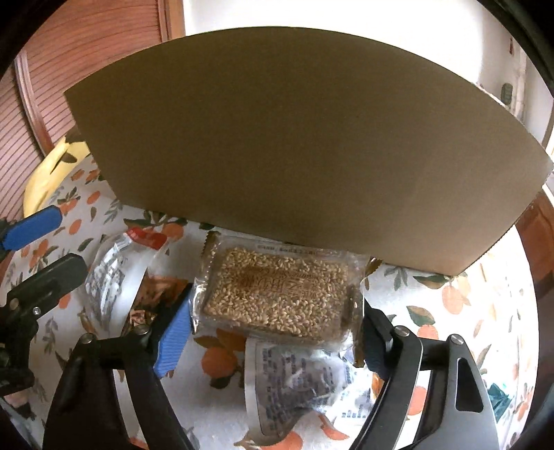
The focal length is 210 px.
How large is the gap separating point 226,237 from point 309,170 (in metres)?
0.062

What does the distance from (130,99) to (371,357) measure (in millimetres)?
160

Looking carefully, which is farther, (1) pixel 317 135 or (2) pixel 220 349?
(2) pixel 220 349

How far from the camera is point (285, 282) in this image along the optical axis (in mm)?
103

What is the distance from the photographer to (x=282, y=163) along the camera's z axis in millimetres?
88

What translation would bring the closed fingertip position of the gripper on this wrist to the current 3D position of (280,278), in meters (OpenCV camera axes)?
(0.003, -0.012, -0.025)

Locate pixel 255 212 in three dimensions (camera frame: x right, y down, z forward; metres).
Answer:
(-0.009, -0.009, 0.122)

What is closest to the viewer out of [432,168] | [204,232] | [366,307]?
[432,168]

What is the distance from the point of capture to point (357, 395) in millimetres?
73

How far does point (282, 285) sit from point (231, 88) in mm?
90

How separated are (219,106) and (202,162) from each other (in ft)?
0.114

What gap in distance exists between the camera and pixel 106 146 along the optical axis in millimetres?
104

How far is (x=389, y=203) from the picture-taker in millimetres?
88

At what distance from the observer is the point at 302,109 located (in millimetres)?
66

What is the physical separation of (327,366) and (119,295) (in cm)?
11.6

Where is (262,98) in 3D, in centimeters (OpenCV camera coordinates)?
(-0.3, -4.6, 6.5)

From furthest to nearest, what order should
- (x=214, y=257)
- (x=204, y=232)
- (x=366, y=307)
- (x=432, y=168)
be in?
(x=204, y=232) → (x=214, y=257) → (x=366, y=307) → (x=432, y=168)

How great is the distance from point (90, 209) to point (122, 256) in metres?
0.122

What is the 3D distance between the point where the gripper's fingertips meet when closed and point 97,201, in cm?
20.3

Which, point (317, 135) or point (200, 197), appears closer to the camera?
point (317, 135)

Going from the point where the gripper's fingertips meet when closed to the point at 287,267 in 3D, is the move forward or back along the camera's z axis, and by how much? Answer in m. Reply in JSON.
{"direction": "back", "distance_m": 0.022}

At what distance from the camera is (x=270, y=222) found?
127 millimetres

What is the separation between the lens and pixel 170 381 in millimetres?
86

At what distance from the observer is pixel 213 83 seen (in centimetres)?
6.3

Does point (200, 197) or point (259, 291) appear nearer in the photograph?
point (259, 291)

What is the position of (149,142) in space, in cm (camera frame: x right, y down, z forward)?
(-6.6, -4.7, 9.5)

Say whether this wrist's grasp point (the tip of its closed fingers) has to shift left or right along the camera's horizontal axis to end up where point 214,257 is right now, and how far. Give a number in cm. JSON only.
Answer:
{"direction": "left", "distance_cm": 3.3}
